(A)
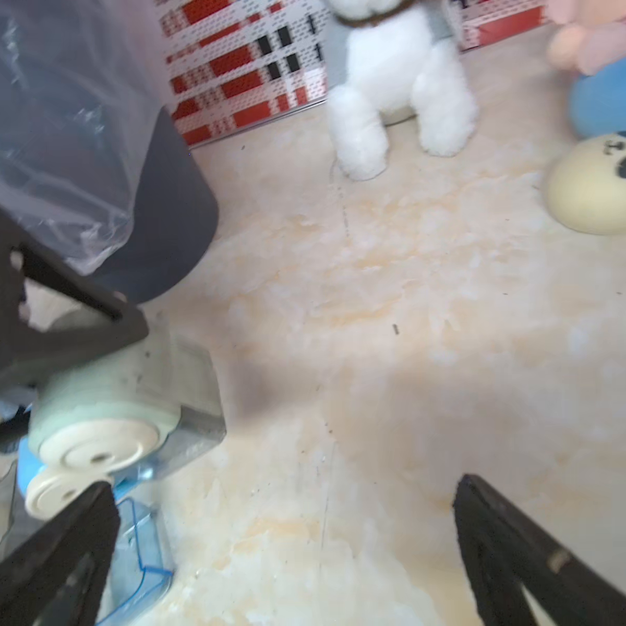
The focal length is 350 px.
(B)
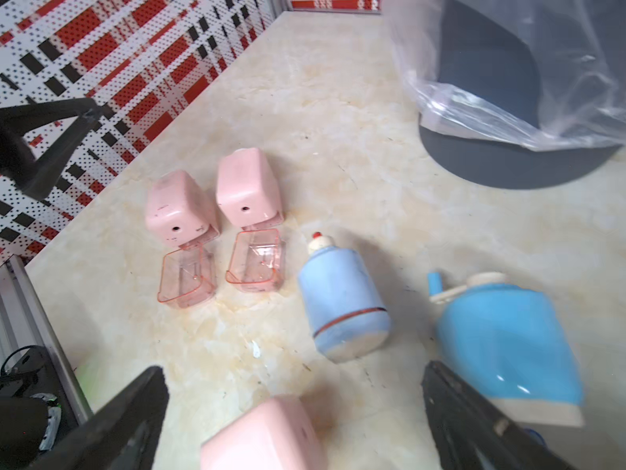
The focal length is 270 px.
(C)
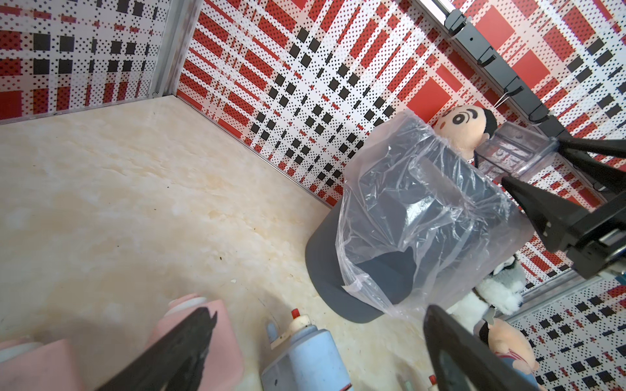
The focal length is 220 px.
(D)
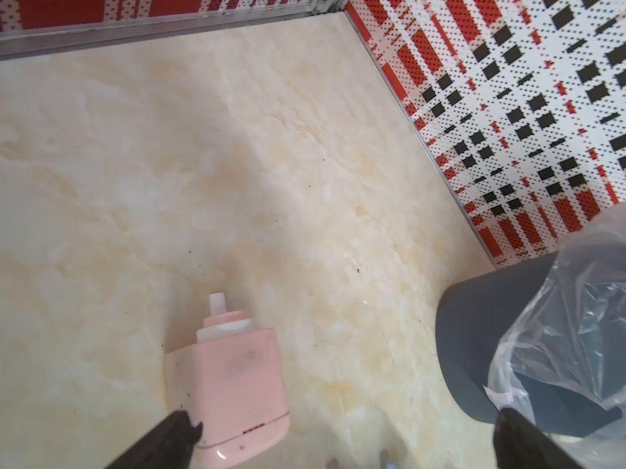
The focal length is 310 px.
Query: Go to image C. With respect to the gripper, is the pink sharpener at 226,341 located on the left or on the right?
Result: From what I can see, left.
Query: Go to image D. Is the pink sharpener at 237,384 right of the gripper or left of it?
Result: I'd say left.
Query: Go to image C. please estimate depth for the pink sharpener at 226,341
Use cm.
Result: Approximately 18.1cm.
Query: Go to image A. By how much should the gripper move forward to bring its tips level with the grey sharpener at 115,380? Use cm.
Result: 5.9cm in the pointing direction.
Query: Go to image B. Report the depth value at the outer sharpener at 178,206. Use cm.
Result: Roughly 29.0cm.
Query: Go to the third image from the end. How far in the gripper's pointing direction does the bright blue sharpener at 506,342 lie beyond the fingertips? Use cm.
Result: The bright blue sharpener at 506,342 is 4.9cm ahead.
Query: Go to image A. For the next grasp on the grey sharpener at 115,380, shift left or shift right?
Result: Confirmed: left.
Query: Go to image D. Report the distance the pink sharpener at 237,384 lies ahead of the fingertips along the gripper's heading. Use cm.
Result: About 6.4cm along the axis.
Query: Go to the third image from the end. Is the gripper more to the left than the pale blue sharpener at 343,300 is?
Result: yes
